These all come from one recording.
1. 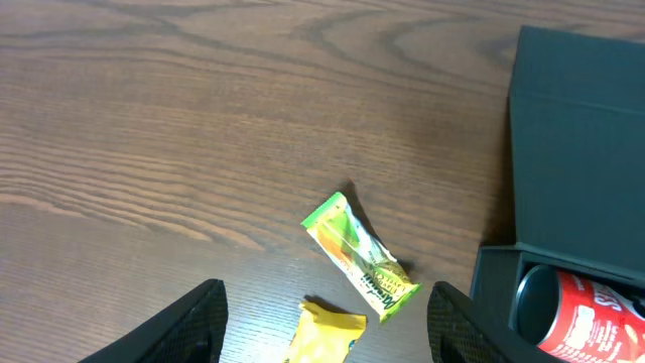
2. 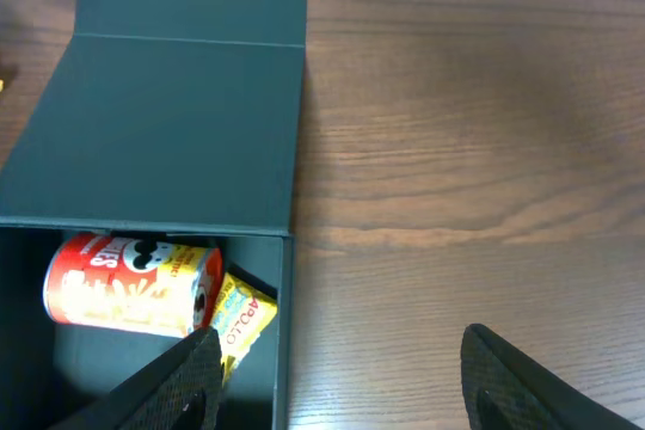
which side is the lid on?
Left.
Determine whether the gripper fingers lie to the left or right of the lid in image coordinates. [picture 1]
Left.
